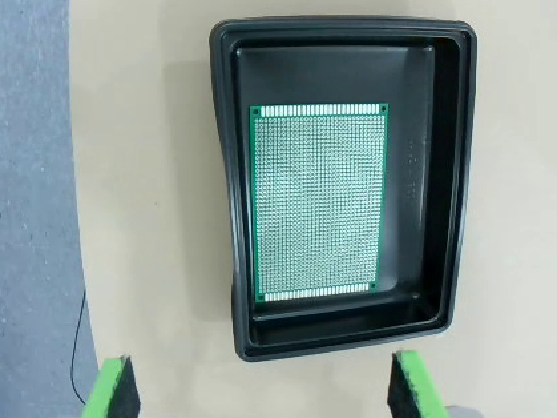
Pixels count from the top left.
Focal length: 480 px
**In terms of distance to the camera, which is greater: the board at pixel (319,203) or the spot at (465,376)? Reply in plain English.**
Farther: the spot at (465,376)

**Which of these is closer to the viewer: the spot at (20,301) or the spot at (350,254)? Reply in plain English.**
The spot at (350,254) is in front.

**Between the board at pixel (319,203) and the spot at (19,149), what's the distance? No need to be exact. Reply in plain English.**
Somewhere around 40 inches.

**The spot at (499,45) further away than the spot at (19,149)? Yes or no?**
No

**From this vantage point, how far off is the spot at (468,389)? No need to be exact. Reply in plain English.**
The camera is 14 inches from the spot at (468,389).

